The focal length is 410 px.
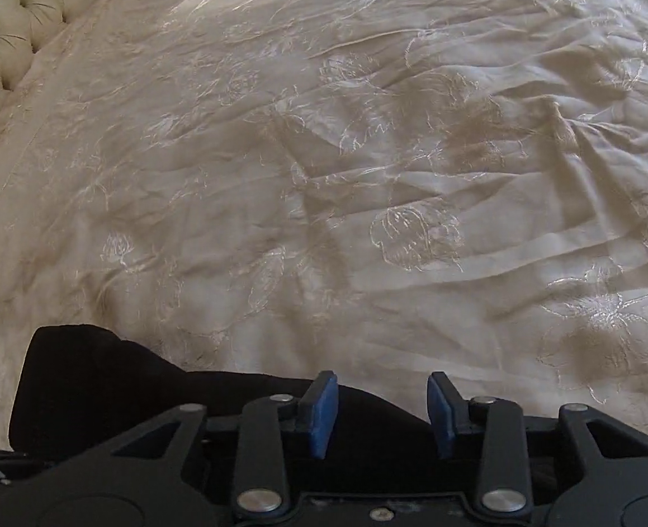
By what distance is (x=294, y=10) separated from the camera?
478 millimetres

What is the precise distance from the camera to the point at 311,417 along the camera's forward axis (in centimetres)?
9.1

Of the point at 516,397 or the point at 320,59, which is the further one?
the point at 320,59

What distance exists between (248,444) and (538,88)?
29.7cm

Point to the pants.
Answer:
[92,393]

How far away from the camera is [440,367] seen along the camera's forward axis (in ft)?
0.676

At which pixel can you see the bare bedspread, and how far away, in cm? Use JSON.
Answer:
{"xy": [428, 164], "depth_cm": 27.1}

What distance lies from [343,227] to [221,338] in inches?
4.40

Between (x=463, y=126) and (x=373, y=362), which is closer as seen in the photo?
(x=373, y=362)

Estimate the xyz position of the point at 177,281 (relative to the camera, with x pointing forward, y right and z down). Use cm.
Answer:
(31.6, -11.6, 1.3)

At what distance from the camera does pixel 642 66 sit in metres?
0.228

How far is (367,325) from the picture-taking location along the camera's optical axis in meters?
0.234

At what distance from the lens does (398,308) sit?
9.11 inches

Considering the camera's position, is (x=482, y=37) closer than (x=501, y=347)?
No

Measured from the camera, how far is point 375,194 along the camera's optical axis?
27.7cm

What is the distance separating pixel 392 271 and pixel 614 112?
194 mm

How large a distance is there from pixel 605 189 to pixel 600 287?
67 mm

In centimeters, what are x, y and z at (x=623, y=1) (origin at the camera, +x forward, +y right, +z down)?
(26.6, 27.7, -26.4)

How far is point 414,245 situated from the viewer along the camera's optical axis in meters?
0.246
